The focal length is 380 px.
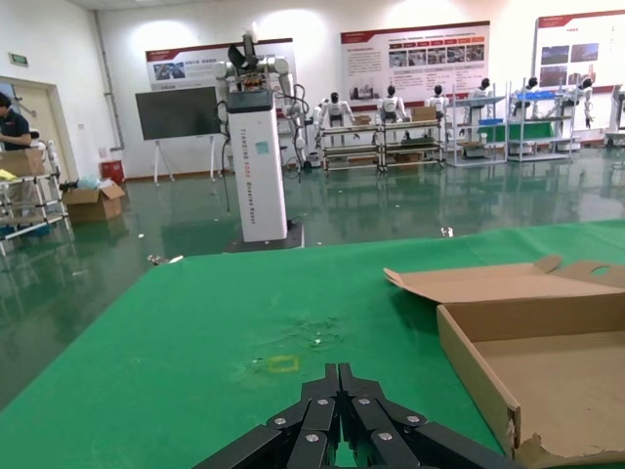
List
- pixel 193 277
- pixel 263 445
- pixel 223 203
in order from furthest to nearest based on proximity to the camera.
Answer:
pixel 223 203 > pixel 193 277 > pixel 263 445

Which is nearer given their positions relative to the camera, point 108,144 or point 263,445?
point 263,445

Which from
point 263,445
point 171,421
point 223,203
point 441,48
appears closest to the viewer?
point 263,445

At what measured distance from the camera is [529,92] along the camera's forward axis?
566.8cm

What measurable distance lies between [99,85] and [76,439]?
7.399 meters

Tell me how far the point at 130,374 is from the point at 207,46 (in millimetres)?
6745

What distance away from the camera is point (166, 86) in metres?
6.432

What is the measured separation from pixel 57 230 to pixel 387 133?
4.572 metres

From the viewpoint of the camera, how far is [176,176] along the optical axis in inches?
264.08

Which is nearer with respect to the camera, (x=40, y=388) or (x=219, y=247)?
(x=40, y=388)

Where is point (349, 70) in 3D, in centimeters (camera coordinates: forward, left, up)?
(636.1, -65.4, 269.3)

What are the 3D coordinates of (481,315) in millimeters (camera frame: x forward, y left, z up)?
(499, -225, -108)

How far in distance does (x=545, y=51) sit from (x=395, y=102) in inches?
104.96

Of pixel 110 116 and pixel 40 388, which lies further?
pixel 110 116

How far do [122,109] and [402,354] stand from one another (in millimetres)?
7370

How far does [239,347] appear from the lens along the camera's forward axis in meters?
0.552

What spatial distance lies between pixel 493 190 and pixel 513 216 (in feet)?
3.106

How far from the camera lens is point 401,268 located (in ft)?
2.557

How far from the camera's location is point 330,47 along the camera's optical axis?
6280mm

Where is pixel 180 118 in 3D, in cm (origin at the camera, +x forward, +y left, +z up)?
(627.5, 213.1, 187.1)

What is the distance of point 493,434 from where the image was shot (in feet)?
1.166

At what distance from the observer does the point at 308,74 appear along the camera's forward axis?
637.6 cm

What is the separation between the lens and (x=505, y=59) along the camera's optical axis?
20.467ft
